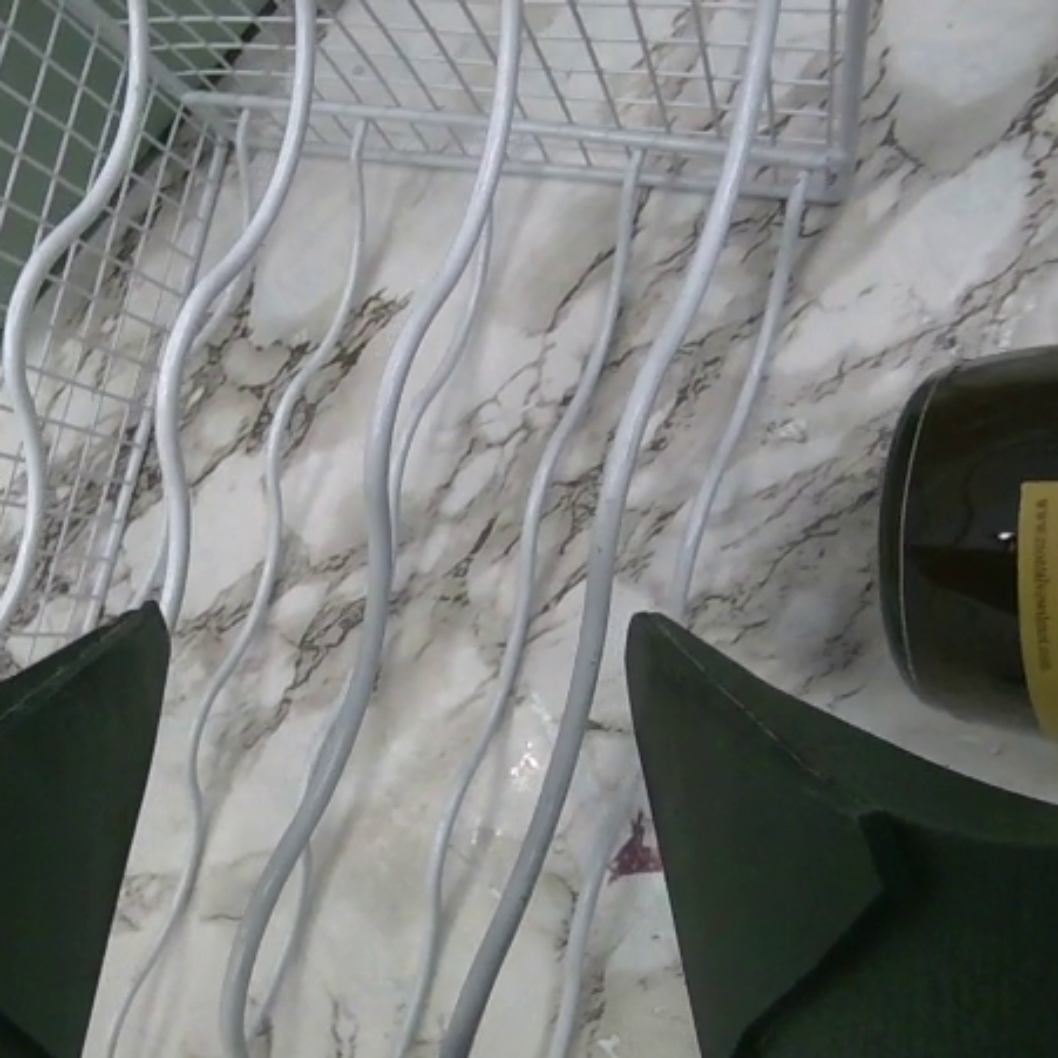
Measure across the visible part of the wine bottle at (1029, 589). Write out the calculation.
Physical size ≈ 6.4 cm
Opposite edges: (1029, 350), (1029, 726)
Size in the image = 726 − 350 = 376 px
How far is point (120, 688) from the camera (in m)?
0.128
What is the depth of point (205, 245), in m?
0.309
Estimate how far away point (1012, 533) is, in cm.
14.2
